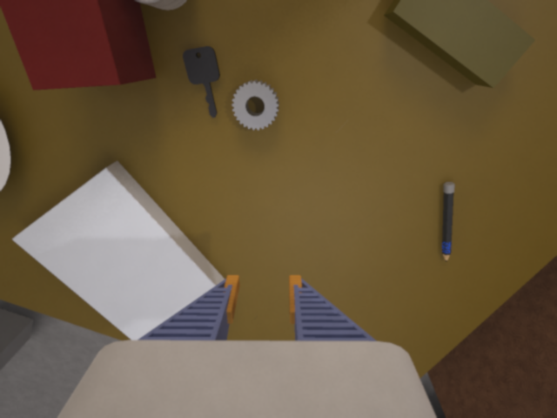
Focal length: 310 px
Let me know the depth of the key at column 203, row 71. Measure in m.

0.242 metres

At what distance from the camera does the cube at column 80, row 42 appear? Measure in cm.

18.6 centimetres

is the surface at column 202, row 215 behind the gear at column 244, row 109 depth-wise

Yes

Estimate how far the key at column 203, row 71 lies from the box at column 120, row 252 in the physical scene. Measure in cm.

18.8 centimetres

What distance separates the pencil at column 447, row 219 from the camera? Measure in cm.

28.6 centimetres

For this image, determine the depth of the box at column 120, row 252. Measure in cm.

30.4 centimetres

